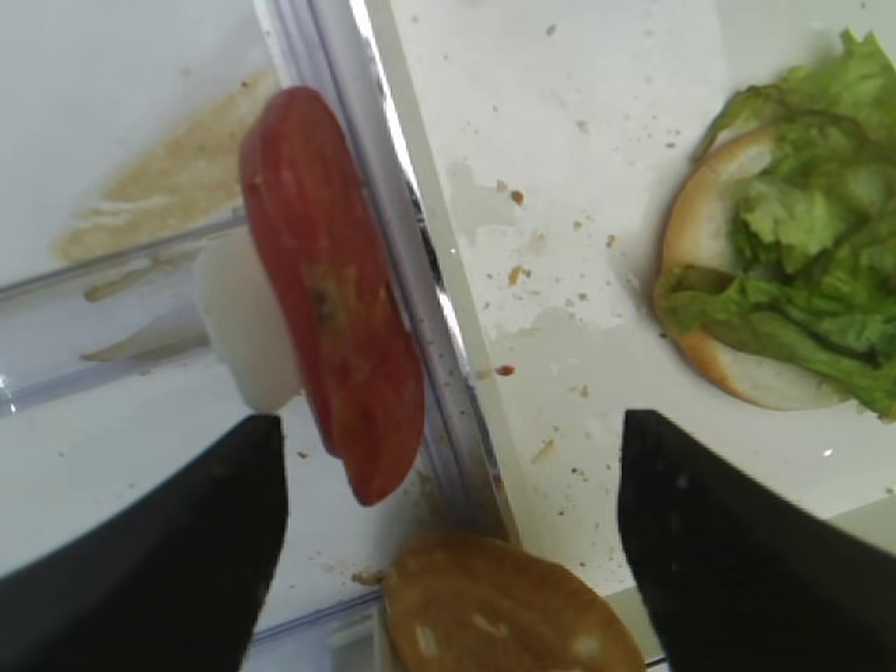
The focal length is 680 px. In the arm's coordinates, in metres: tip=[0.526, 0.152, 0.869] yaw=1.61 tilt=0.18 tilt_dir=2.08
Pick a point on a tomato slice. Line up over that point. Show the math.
Tomato slice: at (329, 282)
Where the gripper would land: (419, 361)
Offset right in the image ≈ -0.020 m
Offset up in the image ≈ 0.026 m
Image right, in the arm's axes = (cos(yaw), sin(yaw)) = (cos(1.61), sin(1.61)) = (-0.039, 0.999)
Image up, in the arm's axes = (-sin(yaw), cos(yaw)) = (-0.999, -0.039)
Move = offset right · image right + offset up · image up = -0.020 · (-0.039, 0.999) + 0.026 · (-0.999, -0.039) = (-0.025, -0.021) m
Target = tip + move = (0.526, 0.152) + (-0.025, -0.021) = (0.501, 0.131) m
Distance to move = √((-0.025)² + (-0.021)²) = 0.033 m
Lined up to begin with (within 0.02 m)? 0.033 ≥ 0.02, so no
